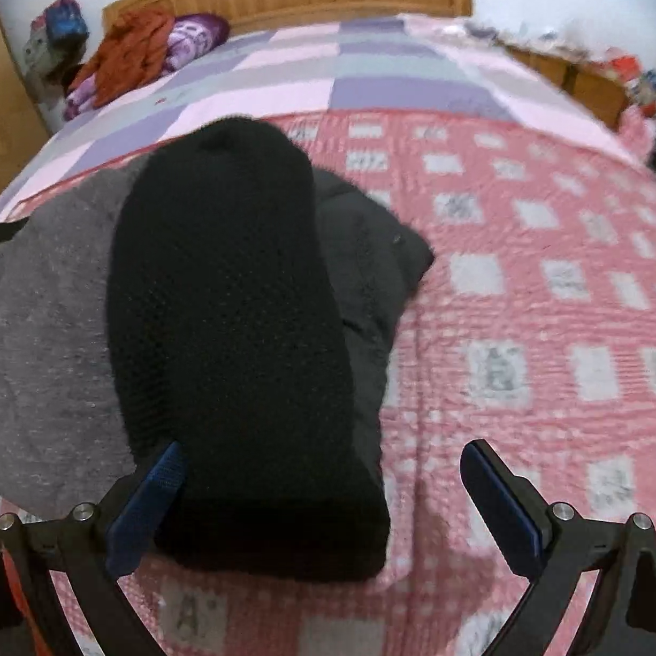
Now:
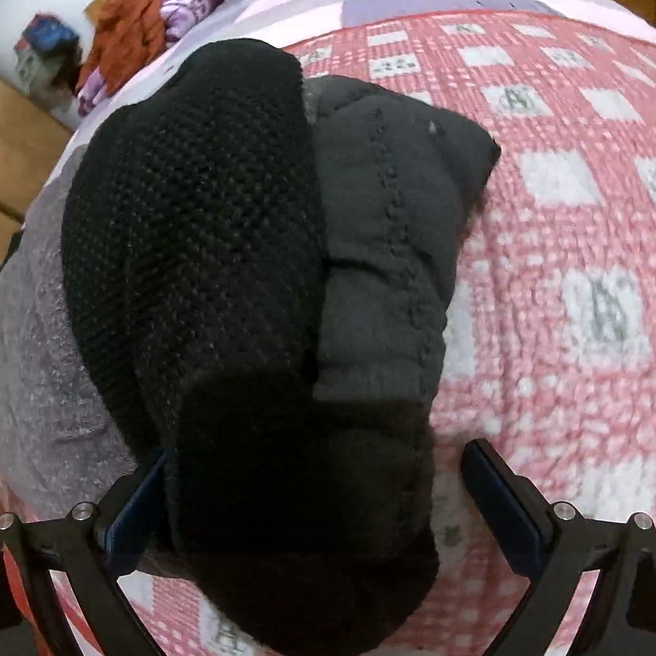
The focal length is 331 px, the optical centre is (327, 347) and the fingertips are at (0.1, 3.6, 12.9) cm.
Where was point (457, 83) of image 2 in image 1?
[414, 187]
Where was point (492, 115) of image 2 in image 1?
[435, 219]
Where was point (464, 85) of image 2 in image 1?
[419, 190]
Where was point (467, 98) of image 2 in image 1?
[419, 202]
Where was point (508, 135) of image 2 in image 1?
[444, 238]
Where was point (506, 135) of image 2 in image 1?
[442, 238]
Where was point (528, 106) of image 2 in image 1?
[466, 214]
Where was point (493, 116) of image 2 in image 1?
[436, 220]
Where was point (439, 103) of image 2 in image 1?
[396, 204]
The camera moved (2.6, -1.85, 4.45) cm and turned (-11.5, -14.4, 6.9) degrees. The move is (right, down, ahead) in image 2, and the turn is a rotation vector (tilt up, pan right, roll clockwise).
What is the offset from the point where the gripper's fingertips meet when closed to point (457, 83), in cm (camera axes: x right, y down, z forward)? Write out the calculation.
Same point in image 1: (414, 187)
Lens distortion: too large to triangulate
Depth ≈ 16.3 cm
Right of the camera ≈ 9.1 cm
Down from the camera ≈ -18.6 cm
From the fingertips = (right, down, depth) − fingertips = (9.1, -18.6, 16.3) − (0.1, 3.6, 12.9) = (9.0, -22.2, 3.4) cm
Between the fingers? no
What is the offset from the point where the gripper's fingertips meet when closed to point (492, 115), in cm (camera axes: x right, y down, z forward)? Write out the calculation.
Same point in image 1: (435, 219)
Lens distortion: too large to triangulate
Depth ≈ 14.4 cm
Right of the camera ≈ 9.9 cm
Down from the camera ≈ -14.0 cm
From the fingertips = (right, down, depth) − fingertips = (9.9, -14.0, 14.4) − (0.1, 3.6, 12.9) = (9.8, -17.6, 1.5) cm
Between the fingers? no
